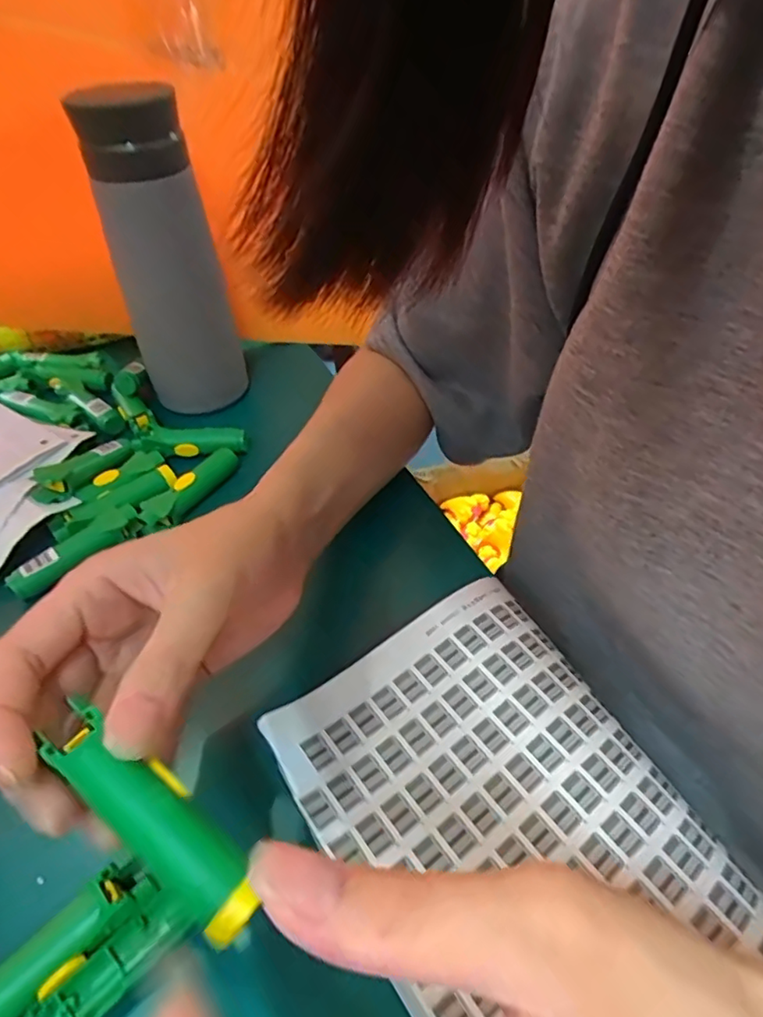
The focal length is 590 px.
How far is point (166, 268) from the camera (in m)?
0.37
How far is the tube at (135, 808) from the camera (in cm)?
16.3
